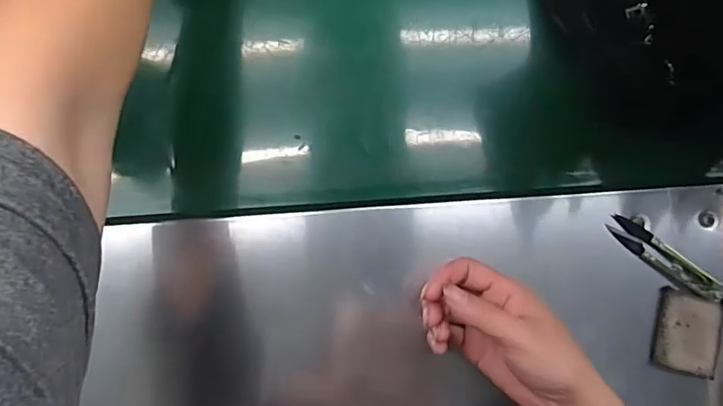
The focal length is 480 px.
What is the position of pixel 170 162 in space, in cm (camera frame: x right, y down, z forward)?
(-18.1, -4.0, 47.3)

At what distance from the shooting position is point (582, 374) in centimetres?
31.6

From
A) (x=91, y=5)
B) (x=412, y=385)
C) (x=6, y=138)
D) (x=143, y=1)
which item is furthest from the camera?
(x=412, y=385)

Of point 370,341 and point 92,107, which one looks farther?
point 370,341

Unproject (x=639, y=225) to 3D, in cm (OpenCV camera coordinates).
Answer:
(23.5, 1.9, 38.9)

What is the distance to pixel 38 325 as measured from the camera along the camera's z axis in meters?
0.201

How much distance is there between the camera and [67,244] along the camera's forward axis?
0.225 m

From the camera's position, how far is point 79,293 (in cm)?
22.8

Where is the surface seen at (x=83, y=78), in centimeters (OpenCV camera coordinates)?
(-14.6, -6.6, 26.4)

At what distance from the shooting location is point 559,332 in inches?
12.60

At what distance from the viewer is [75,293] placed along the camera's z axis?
22.5 cm

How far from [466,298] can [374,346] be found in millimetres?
382

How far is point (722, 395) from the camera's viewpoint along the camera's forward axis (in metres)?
0.401

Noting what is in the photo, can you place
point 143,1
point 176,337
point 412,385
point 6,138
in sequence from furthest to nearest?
1. point 412,385
2. point 176,337
3. point 143,1
4. point 6,138

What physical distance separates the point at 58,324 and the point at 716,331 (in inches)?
17.68

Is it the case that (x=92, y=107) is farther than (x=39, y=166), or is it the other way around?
(x=92, y=107)

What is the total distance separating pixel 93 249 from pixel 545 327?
27.3cm

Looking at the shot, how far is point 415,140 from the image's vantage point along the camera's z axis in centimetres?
85.9

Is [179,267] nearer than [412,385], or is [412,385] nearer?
[179,267]

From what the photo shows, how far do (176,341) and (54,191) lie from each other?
0.900 feet

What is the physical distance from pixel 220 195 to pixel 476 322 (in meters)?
0.315

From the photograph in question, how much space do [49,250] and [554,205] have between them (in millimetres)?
581

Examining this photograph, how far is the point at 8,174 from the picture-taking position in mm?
218
